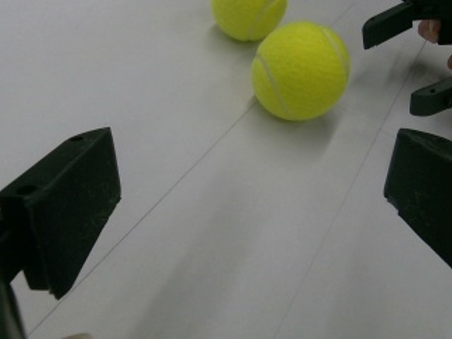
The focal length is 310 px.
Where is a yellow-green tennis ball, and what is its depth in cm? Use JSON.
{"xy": [246, 17], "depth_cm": 24.6}
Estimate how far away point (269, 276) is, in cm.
16.7
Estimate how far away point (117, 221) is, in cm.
17.0
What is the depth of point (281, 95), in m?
0.198
